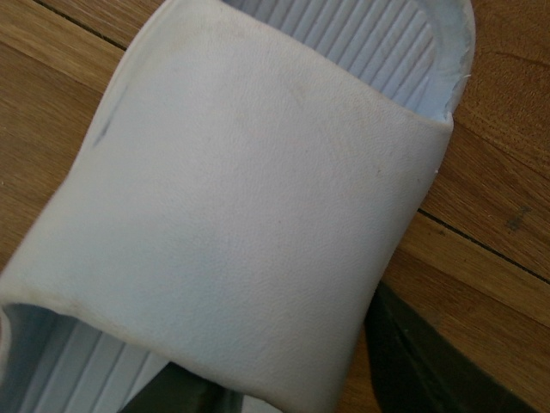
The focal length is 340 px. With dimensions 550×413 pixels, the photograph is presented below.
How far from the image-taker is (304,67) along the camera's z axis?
70 mm

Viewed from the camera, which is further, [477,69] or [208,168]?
[477,69]

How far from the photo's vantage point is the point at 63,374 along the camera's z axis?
7.9cm

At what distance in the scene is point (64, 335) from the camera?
78mm

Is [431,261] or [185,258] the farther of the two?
[431,261]

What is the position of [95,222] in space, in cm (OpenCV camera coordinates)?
(-3.4, 0.2, 6.4)

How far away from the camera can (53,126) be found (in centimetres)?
10.6

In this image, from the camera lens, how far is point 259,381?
6.0 cm

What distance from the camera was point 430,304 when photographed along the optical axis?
13.2 cm

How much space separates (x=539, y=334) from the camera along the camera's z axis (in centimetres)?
13.9

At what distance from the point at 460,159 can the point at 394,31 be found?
0.189ft

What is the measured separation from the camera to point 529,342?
0.456 ft

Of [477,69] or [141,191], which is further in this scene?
[477,69]

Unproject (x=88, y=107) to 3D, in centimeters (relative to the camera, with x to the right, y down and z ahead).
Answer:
(-5.8, -3.3, 10.7)

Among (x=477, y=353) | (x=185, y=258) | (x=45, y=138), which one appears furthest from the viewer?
(x=477, y=353)

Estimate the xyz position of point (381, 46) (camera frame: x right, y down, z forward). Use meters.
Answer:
(0.028, -0.043, 0.089)

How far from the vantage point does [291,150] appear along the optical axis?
0.221 feet

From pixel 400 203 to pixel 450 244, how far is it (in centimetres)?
6.7

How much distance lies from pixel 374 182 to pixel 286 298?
0.100ft

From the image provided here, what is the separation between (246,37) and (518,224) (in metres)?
0.12

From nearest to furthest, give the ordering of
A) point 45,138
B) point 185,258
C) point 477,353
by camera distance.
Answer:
point 185,258 < point 45,138 < point 477,353

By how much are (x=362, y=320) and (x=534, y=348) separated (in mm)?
112

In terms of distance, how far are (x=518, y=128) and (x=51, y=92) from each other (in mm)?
160
